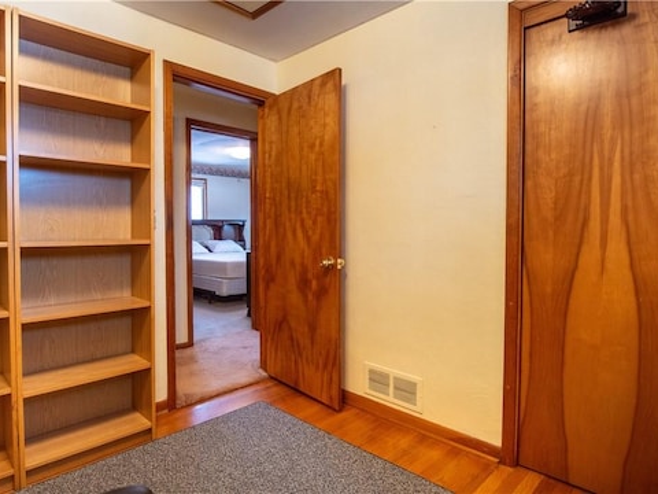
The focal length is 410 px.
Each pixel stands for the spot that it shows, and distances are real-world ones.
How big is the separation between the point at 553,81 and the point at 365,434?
1924 mm

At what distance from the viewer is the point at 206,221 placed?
7.41 m

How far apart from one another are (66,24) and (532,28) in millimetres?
2133

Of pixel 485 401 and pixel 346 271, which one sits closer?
pixel 485 401

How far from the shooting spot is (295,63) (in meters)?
2.87

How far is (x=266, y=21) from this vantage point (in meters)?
2.39

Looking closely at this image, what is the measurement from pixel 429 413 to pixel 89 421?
1.78m

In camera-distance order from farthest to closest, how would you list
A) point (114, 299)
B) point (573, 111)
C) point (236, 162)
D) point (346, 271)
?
point (236, 162), point (346, 271), point (114, 299), point (573, 111)

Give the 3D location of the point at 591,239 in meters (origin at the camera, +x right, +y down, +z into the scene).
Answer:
(1.06, -0.03, 1.74)

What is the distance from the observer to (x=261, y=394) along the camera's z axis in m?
2.71

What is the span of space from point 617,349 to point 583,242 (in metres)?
0.44

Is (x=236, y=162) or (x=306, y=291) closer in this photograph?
(x=306, y=291)

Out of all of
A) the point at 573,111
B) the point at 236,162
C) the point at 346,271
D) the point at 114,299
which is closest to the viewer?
the point at 573,111

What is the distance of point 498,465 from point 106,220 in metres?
2.29

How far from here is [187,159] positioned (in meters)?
3.72

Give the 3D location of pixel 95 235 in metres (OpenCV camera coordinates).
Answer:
(-1.23, -0.06, 2.07)

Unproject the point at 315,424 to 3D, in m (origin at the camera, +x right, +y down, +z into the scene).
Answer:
(-0.08, 1.01, 2.33)

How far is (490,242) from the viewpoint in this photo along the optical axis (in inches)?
78.1

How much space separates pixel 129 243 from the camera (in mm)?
1918

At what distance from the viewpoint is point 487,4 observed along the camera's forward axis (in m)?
1.95

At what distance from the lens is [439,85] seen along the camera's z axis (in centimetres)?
213

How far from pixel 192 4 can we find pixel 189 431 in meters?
2.32

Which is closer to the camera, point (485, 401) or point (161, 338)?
point (485, 401)
